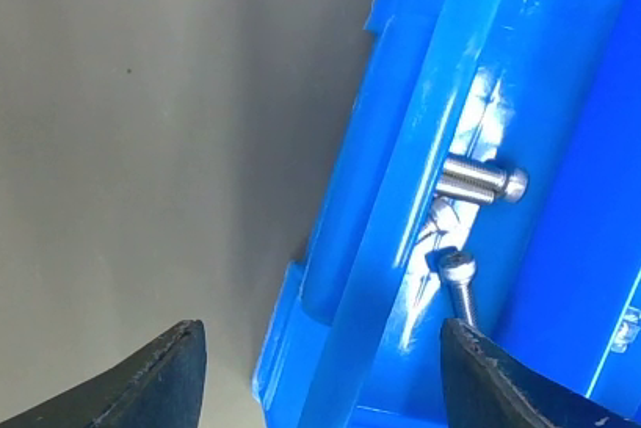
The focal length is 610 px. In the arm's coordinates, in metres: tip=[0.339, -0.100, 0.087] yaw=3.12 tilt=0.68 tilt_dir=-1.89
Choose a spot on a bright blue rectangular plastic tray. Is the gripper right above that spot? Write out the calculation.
Bright blue rectangular plastic tray: pixel (599, 35)
Spot straight below the gripper: (320, 335)
Gap right in the image ≈ 0.112 m
Gap up in the image ≈ 0.078 m
Image right, in the arm's axes = (cos(yaw), sin(yaw)) = (cos(3.12), sin(3.12)) = (-1.000, 0.022)
Image up, in the arm's axes = (-sin(yaw), cos(yaw)) = (-0.022, -1.000)
Move = gap right × image right + gap up × image up = 0.112 × (-1.000, 0.022) + 0.078 × (-0.022, -1.000) = (-0.114, -0.076) m
Goal = tip + move = (0.339, -0.100) + (-0.114, -0.076) = (0.225, -0.176) m
Distance to move = √((-0.114)² + (-0.076)²) = 0.137 m
Lined up (within 0.02 m)? 0.137 ≥ 0.02, so no
